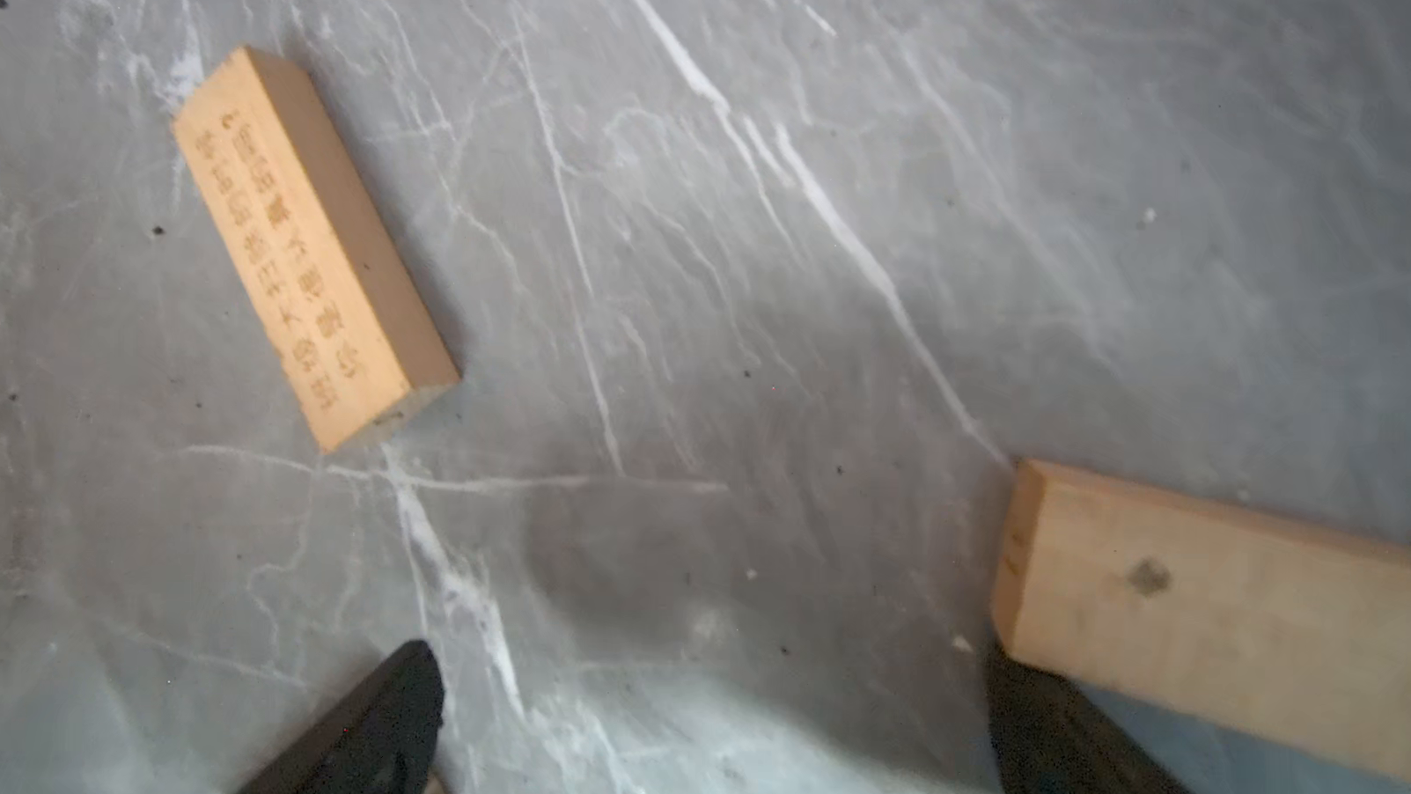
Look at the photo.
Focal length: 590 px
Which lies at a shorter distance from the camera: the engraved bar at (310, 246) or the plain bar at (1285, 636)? Going with the plain bar.
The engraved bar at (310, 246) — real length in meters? Roughly 0.077 m.
